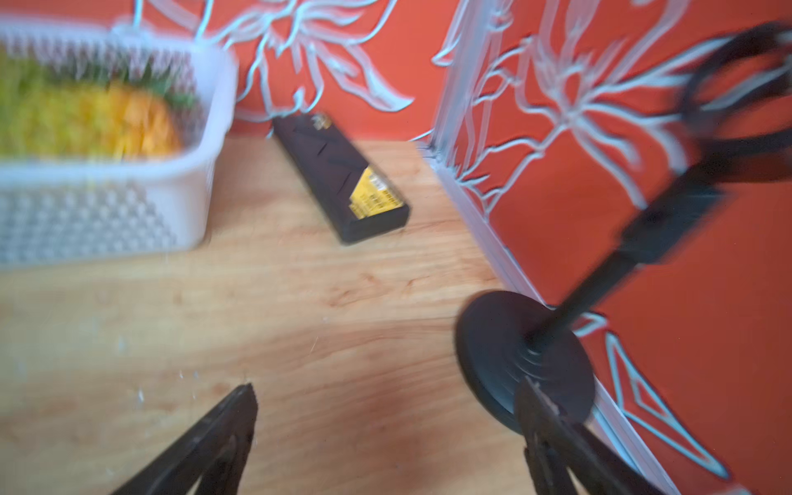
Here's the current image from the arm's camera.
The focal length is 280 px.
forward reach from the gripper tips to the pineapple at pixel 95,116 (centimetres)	18
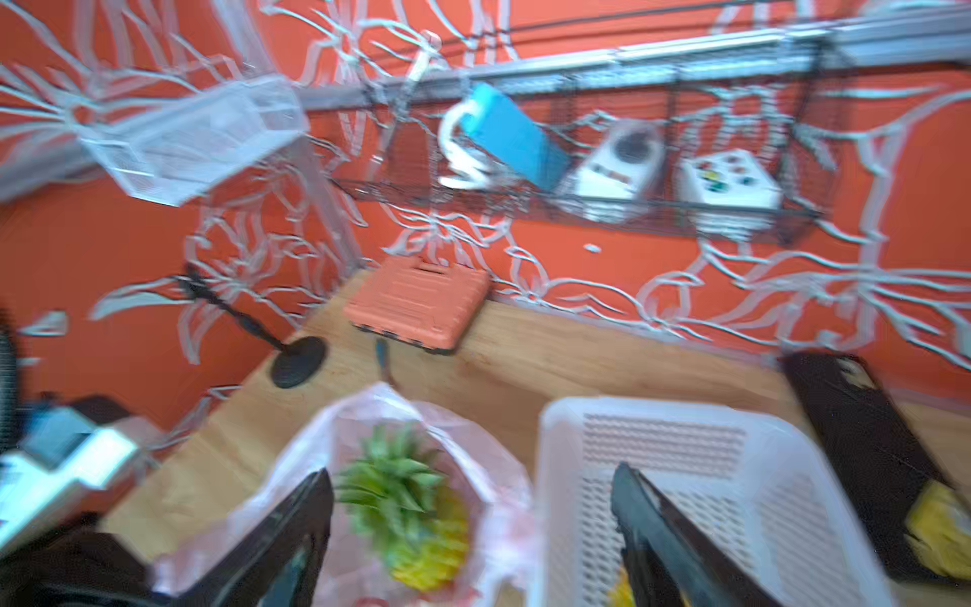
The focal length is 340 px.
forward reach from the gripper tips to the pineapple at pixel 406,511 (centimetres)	12
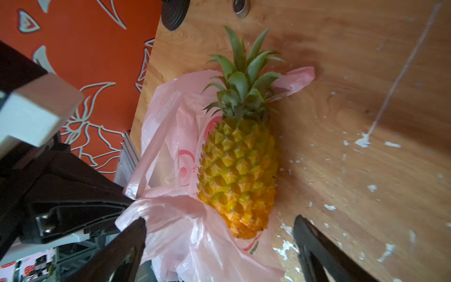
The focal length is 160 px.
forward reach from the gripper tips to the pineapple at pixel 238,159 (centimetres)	8
